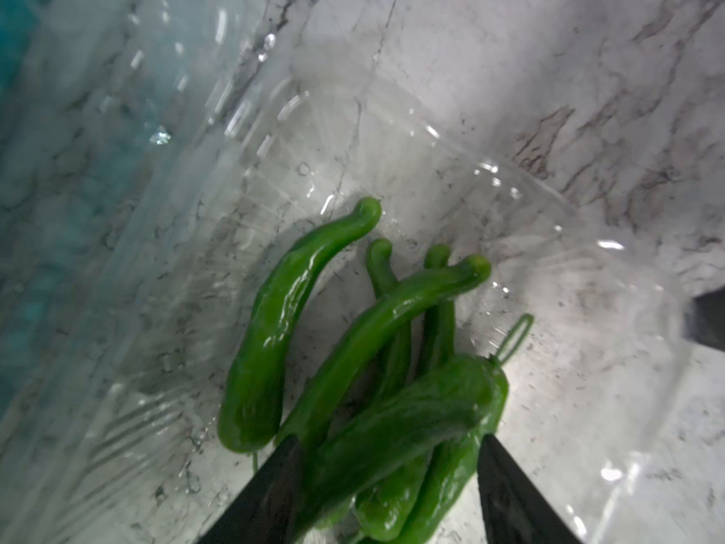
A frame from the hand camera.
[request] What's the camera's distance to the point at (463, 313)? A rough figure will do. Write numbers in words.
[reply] One hundred twenty-two millimetres
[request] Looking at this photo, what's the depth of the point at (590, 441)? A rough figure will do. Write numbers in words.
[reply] One hundred twenty-seven millimetres
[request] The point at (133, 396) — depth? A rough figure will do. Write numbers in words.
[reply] One hundred twenty-two millimetres
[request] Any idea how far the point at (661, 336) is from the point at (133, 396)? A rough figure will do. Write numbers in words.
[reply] Two hundred twenty-one millimetres
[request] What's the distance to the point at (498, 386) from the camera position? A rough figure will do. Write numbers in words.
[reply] One hundred five millimetres
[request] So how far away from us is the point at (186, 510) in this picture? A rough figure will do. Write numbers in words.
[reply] One hundred twenty-five millimetres
